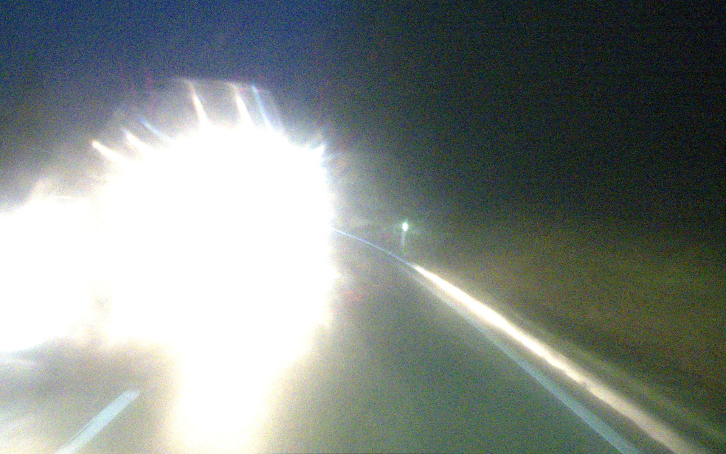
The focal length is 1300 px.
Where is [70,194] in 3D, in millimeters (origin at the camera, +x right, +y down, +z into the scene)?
(-2675, -257, 11938)

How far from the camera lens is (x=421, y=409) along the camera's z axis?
964cm

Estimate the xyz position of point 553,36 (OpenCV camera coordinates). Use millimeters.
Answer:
(5505, -5264, 37024)

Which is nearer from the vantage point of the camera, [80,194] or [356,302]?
[80,194]

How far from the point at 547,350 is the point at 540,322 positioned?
2341 mm

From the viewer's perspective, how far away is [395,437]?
863 centimetres

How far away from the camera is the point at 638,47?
27732mm

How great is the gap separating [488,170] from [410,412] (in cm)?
4143

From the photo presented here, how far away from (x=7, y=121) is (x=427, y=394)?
4594mm

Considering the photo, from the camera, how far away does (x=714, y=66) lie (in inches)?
969

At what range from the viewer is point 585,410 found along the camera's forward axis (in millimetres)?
9855

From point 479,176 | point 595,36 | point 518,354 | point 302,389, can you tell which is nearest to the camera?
point 302,389

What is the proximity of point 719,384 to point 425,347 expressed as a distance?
3.80 meters

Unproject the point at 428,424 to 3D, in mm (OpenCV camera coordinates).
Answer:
(484, 1421, 9183)

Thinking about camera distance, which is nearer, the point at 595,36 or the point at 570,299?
the point at 570,299

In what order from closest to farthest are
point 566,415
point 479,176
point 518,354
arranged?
point 566,415 < point 518,354 < point 479,176

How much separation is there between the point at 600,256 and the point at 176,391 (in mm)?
13765

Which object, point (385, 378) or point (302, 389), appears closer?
point (302, 389)

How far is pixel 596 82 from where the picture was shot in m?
35.6

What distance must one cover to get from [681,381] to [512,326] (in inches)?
204

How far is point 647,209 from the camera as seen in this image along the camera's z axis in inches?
1049

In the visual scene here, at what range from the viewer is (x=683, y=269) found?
1739 cm

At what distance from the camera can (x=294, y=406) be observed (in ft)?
32.5
